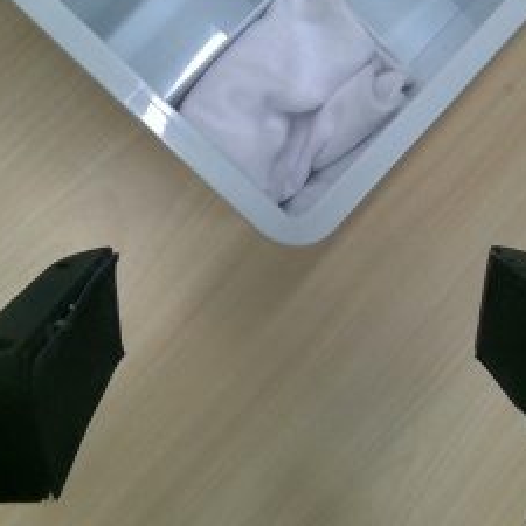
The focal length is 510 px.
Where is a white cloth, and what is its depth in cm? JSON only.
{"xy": [302, 87], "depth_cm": 17.8}
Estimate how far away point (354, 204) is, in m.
0.15
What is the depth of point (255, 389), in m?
0.23
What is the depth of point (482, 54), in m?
0.16
